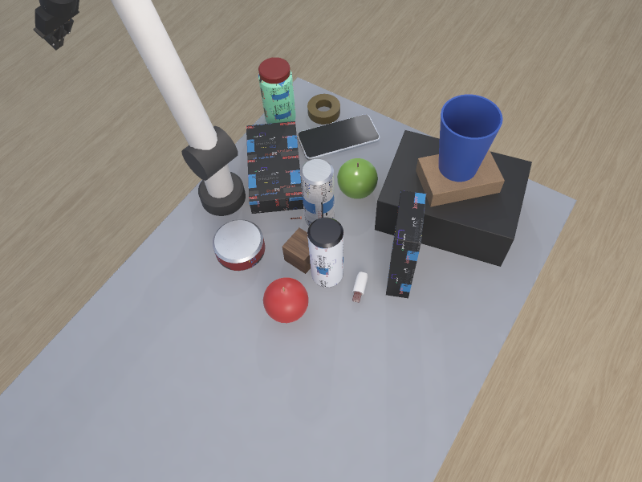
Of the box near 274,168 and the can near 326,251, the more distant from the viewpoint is the box.
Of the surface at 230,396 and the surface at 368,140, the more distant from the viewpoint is the surface at 368,140.
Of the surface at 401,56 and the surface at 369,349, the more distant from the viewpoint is the surface at 401,56.
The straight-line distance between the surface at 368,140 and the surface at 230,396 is 53.5cm.
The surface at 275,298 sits 85.0cm from the camera.
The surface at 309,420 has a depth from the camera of 81.6cm.
